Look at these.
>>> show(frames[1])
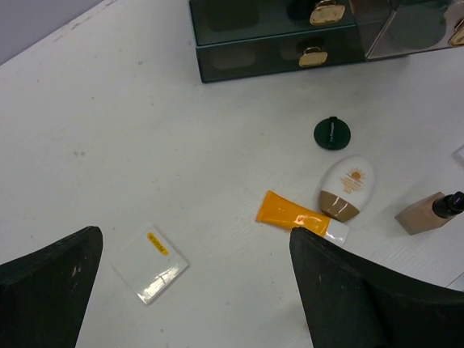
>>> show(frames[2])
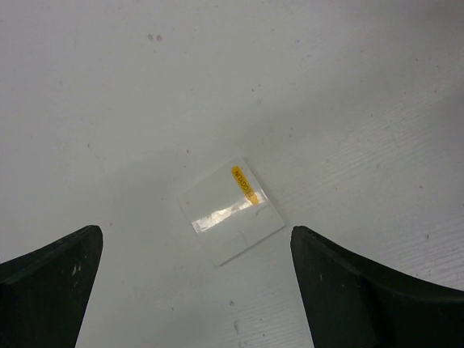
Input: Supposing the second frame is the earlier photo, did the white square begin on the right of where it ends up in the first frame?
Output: yes
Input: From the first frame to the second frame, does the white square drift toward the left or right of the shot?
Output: right
